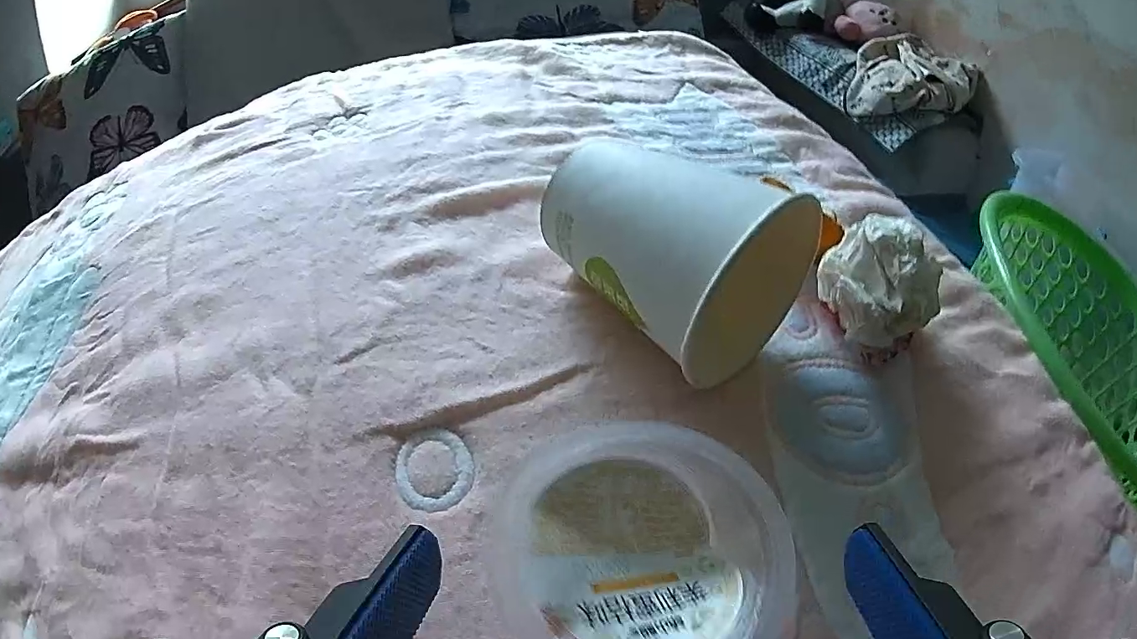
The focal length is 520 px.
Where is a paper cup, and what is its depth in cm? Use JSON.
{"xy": [698, 253], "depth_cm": 13.9}
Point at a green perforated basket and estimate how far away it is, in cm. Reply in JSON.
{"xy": [1080, 332], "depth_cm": 34.9}
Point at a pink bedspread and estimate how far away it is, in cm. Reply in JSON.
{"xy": [330, 275], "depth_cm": 19.4}
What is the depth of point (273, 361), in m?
0.17
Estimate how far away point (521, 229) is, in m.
0.22
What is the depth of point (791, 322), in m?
0.21
